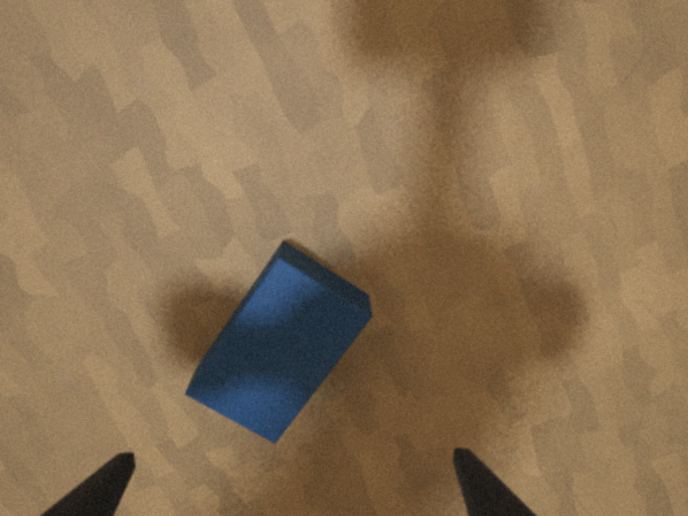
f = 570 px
Distance between point (0, 114) and the block at pixel (280, 343) please
In cm, please. Somewhere around 11.1 cm.
Work out how far the block at pixel (280, 343) is from the camera's viewpoint. In cm, please. About 18.1 cm.
Point (480, 403) — depth? In cm, please. That's 21.2 cm.
Checking: how far is point (501, 198) from my camera right now? In cm, please. I'd estimate 18.7 cm.
